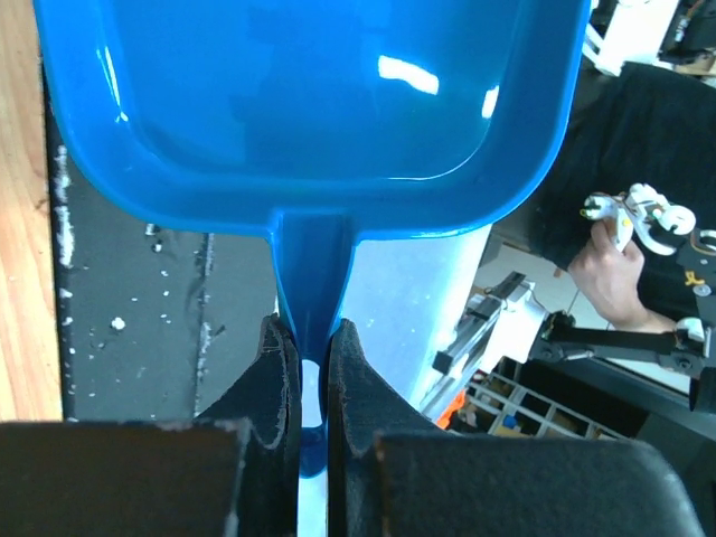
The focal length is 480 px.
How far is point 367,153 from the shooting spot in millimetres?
132

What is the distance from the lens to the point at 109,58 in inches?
4.44

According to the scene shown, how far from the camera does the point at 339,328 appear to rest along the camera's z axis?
12.9 centimetres

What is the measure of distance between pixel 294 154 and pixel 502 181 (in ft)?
0.180

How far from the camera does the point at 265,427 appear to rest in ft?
0.231

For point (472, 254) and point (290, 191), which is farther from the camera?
point (472, 254)

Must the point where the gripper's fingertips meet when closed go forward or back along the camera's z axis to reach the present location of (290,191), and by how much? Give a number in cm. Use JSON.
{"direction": "back", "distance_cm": 1.9}

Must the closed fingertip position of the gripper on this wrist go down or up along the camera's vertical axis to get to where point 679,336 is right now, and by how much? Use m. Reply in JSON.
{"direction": "down", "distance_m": 0.092}

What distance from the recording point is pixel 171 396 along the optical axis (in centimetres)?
22.3

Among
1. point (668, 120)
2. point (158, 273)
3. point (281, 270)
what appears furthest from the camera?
point (668, 120)

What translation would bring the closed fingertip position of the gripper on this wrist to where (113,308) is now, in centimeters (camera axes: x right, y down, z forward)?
(-8.0, -0.4, 2.8)

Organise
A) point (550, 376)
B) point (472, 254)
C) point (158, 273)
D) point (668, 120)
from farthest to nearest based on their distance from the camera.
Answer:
point (550, 376) > point (668, 120) > point (472, 254) > point (158, 273)

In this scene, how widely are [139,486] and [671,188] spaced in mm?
945

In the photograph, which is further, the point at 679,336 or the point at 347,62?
the point at 679,336

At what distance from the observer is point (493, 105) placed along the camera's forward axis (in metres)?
0.131

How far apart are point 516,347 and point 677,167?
0.398m

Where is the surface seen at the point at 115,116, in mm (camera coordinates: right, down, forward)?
(-61, -38, 117)

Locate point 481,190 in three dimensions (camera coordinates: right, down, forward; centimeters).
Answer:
(3.2, -2.0, 13.0)

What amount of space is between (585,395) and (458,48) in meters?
5.036

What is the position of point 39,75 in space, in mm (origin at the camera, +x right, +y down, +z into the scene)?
(-89, -54, 128)

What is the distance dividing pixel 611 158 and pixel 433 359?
491 mm

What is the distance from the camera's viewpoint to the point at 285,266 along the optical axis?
0.121 m

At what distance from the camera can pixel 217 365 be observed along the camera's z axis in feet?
0.790

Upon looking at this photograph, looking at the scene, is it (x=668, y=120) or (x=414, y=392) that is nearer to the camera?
(x=414, y=392)

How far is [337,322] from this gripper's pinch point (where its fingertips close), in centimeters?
2.6

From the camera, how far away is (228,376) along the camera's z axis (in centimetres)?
25.3

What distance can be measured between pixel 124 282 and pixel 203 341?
0.192 ft
